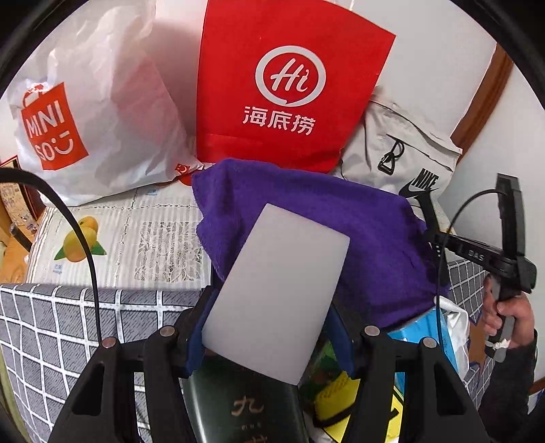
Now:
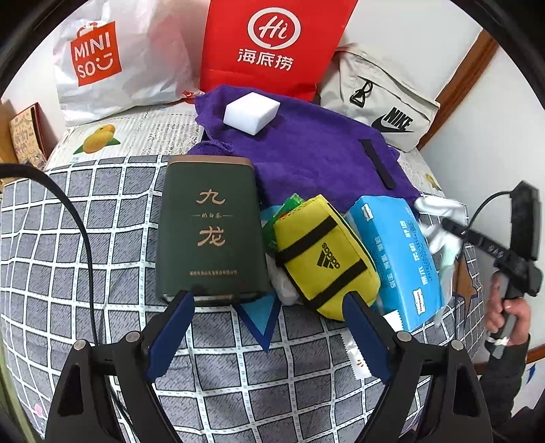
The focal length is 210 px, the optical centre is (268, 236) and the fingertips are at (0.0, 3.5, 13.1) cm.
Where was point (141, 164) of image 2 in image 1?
[138, 306]
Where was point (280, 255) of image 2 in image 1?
[319, 422]
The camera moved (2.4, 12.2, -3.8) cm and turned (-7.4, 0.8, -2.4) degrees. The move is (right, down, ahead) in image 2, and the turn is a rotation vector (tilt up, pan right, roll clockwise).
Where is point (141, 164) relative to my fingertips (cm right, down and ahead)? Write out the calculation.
In image 1: (138, 306)
Lens distortion: too large to triangulate
Depth ≈ 19.9 cm
Right of the camera ≈ -14.7 cm
Down from the camera ≈ -8.4 cm
Offset = (right, down, depth) − fingertips = (-14.7, -8.4, 19.9) − (0.0, 3.5, 13.1) = (-14.7, -11.9, 6.8) cm
Is that point where the fingertips would close? no
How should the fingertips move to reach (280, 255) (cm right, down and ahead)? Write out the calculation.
In image 1: (319, 422)
Lens distortion: too large to triangulate
Depth ≈ 17.6 cm
Right of the camera = (x − centre x) × depth ÷ focal length = (280 − 268) × 17.6 ÷ 210 = 1.0 cm
Down from the camera = (y − centre y) × depth ÷ focal length = (255 − 236) × 17.6 ÷ 210 = 1.6 cm
Offset = (right, down, depth) − fingertips = (1.0, 1.6, 17.6) − (0.0, 3.5, 13.1) = (1.0, -1.9, 4.5) cm
Is that point where the fingertips would close? no
